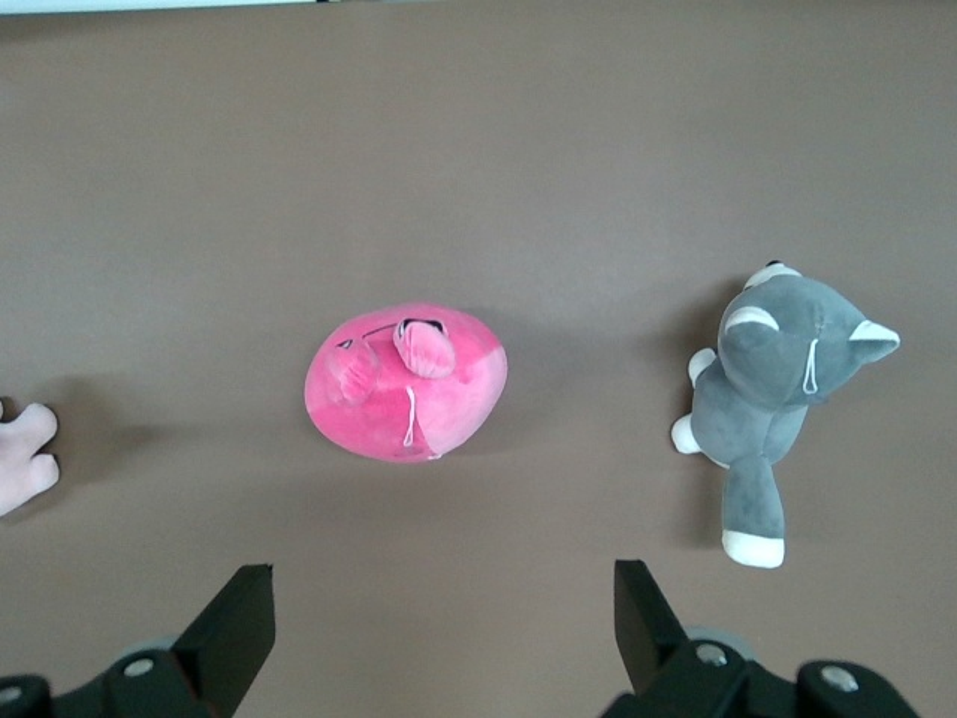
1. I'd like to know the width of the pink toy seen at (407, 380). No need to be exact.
18 cm
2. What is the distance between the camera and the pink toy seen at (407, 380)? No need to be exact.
46 cm
